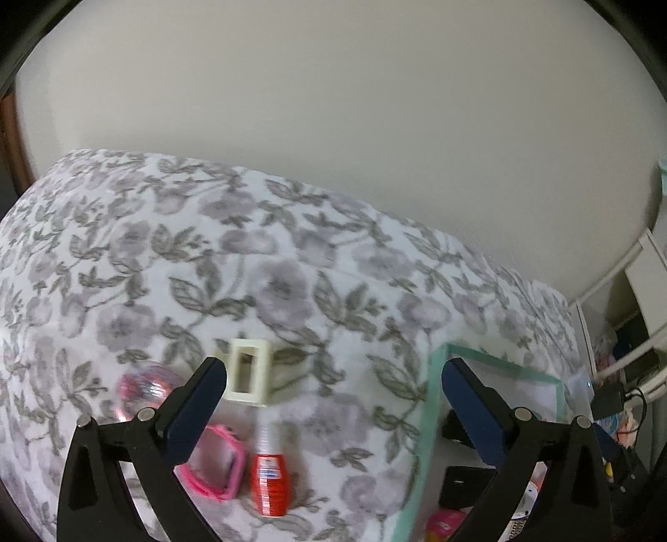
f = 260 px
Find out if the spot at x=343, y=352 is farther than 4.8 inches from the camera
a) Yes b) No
a
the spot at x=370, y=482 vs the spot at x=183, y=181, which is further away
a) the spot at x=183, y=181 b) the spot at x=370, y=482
a
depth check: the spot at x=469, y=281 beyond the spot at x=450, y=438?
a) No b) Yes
b
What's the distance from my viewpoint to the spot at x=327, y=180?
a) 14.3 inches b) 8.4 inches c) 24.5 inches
a
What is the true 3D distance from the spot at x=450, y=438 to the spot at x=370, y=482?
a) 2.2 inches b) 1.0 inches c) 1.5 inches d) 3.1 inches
d
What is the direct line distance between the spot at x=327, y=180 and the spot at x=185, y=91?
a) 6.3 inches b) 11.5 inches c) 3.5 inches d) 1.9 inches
b
